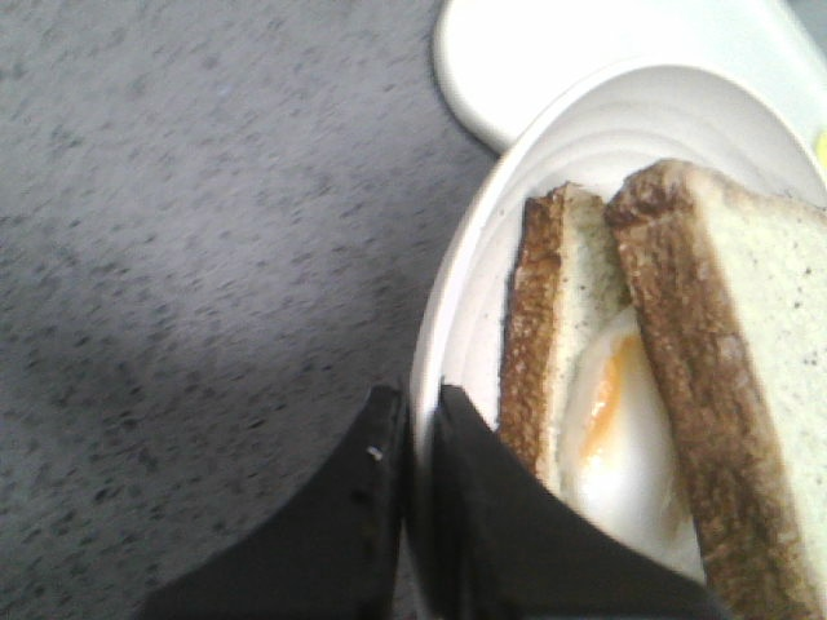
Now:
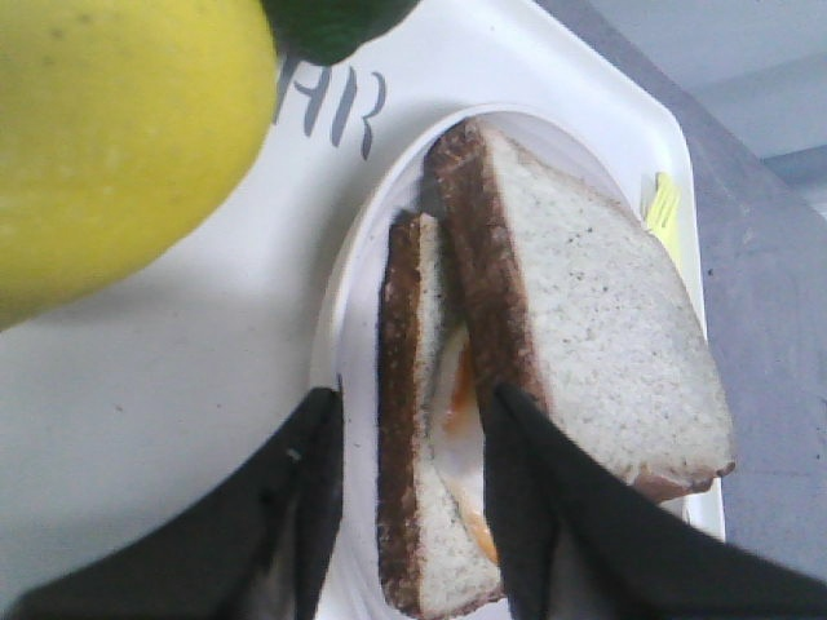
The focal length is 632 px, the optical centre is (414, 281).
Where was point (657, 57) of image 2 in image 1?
out of view
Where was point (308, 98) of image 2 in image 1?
out of view
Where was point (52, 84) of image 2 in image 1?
out of view
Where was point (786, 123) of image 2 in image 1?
out of view
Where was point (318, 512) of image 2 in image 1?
on the gripper
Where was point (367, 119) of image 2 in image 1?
out of view
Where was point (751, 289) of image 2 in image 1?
out of view
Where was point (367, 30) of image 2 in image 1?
out of view
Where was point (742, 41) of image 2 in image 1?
out of view
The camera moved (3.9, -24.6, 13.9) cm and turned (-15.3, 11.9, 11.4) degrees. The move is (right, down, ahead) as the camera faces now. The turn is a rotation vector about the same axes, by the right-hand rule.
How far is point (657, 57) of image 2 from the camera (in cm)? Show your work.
In image 1: out of view, so can't triangulate
Depth ≈ 40.5 cm
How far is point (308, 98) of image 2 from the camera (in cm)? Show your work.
In image 1: out of view, so can't triangulate
Depth ≈ 18.6 cm
